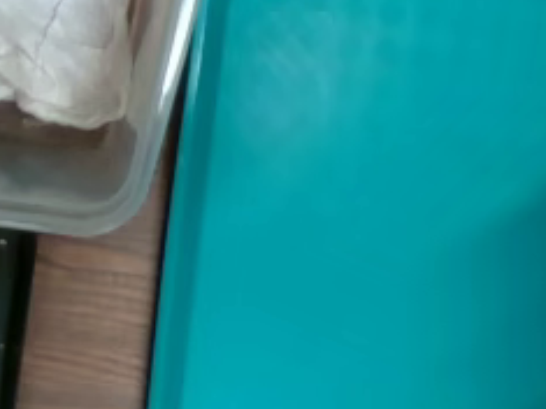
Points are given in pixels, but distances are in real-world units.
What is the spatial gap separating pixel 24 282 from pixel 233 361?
10.3 centimetres

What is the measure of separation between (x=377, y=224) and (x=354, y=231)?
0.012 meters

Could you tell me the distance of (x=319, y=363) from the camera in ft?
1.204

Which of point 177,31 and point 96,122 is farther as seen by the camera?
point 96,122

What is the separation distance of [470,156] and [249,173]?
0.348 feet

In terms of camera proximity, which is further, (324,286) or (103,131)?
(324,286)

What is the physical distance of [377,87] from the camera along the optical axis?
0.344m

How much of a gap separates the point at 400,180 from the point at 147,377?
150 millimetres

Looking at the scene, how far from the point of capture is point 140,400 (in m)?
0.355

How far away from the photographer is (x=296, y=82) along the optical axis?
0.336 meters

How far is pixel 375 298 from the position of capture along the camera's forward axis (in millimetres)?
365

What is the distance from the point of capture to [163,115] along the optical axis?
9.26 inches

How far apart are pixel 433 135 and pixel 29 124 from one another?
18.1cm

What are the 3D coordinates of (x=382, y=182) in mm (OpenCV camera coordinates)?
(51, -10, 354)

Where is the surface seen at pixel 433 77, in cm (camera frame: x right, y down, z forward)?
(7.3, -5.8, 34.8)

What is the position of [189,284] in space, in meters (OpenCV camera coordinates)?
(-0.038, 0.037, 0.346)

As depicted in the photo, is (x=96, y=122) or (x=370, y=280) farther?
(x=370, y=280)

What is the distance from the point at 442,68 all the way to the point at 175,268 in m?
0.152

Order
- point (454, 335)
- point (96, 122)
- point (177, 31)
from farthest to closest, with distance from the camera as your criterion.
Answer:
point (454, 335)
point (96, 122)
point (177, 31)

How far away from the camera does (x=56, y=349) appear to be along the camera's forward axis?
0.342 m

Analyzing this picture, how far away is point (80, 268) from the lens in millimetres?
336

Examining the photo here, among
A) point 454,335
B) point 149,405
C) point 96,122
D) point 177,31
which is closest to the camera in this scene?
point 177,31

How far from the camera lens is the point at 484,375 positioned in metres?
0.386
